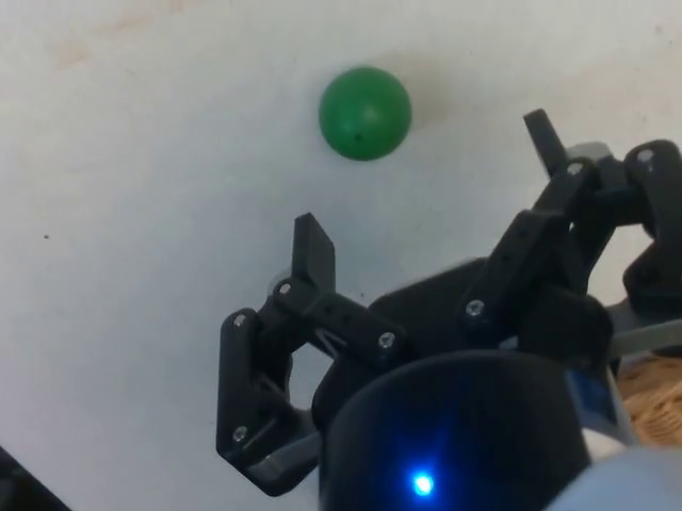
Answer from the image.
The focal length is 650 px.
**Distance, the surface at (480, 76) to the small green ball at (364, 113)? Answer in cm. A rough figure will do. Answer in JSON.**
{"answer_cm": 7}

**Q: distance between the surface at (52, 217) and the surface at (63, 58)? Answer in cm. A rough figure will do. Answer in JSON.**
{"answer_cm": 10}

**Please tell me the depth of the small green ball at (364, 113) as seen from the camera. Answer in cm. A rough figure will do. Answer in JSON.**
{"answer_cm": 29}

